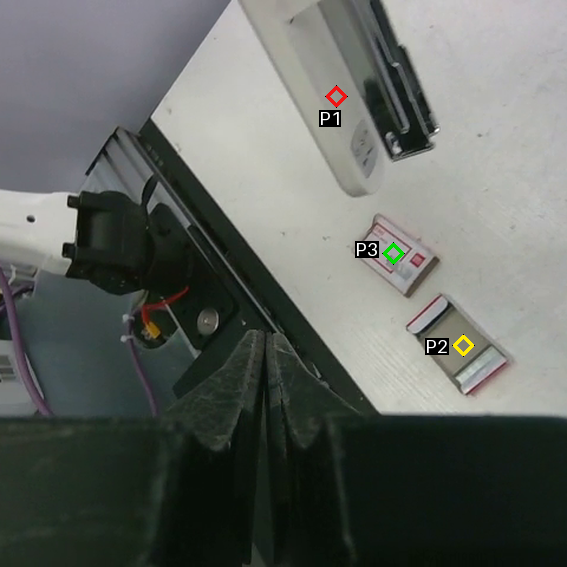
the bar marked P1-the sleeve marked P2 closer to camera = bar
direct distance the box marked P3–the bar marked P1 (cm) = 25.9
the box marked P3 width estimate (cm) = 4.0
